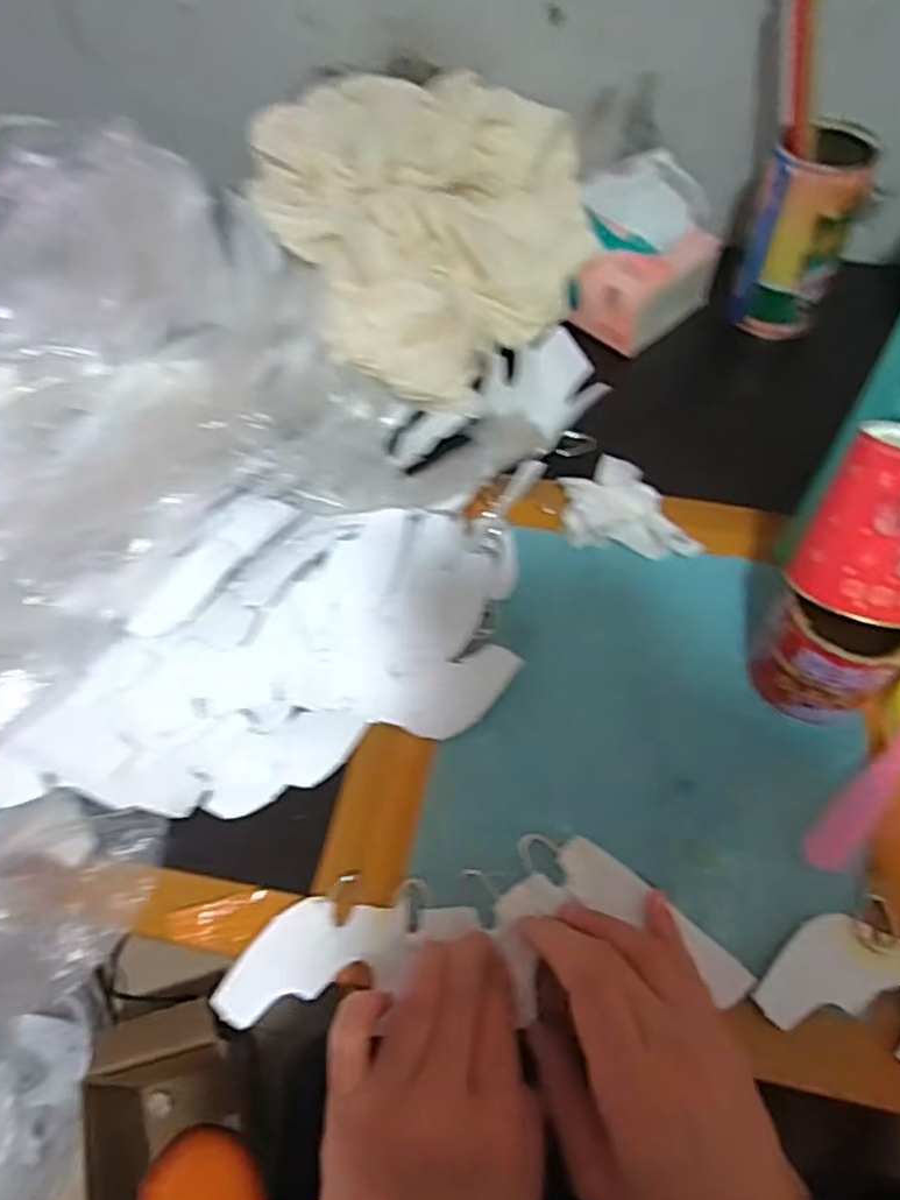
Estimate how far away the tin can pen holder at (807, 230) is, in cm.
53.3
